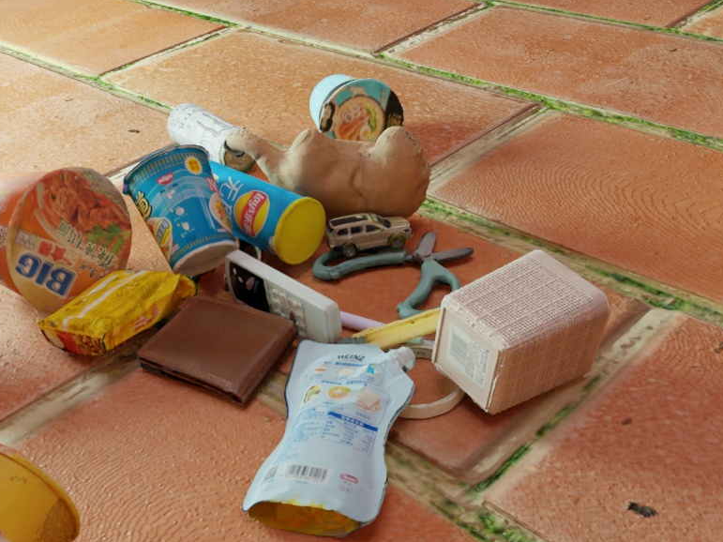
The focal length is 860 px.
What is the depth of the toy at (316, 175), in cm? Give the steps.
Endpoints: (227, 146), (419, 142)
True size ≈ 21.0 cm
Size in the image = √((419 - 227)² + (146 - 142)²) = 192 px
Depth = focal length × true size / size in the image = 860 × 21.0 / 192 = 94.1 cm
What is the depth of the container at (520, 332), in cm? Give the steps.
Endpoints: (440, 372), (601, 289)
True size ≈ 15.0 cm
Size in the image = √((601 - 440)² + (372 - 289)²) = 181 px
Depth = focal length × true size / size in the image = 860 × 15.0 / 181 = 71.3 cm
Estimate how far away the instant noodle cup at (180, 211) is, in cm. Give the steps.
Endpoints: (151, 153), (220, 264)
True size ≈ 13.4 cm
Size in the image = √((220 - 151)² + (264 - 153)²) = 131 px
Depth = focal length × true size / size in the image = 860 × 13.4 / 131 = 88.0 cm
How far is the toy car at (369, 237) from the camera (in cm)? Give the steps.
Endpoints: (326, 239), (410, 225)
True size ≈ 8.9 cm
Size in the image = √((410 - 326)² + (239 - 225)²) = 85 px
Depth = focal length × true size / size in the image = 860 × 8.9 / 85 = 90.0 cm
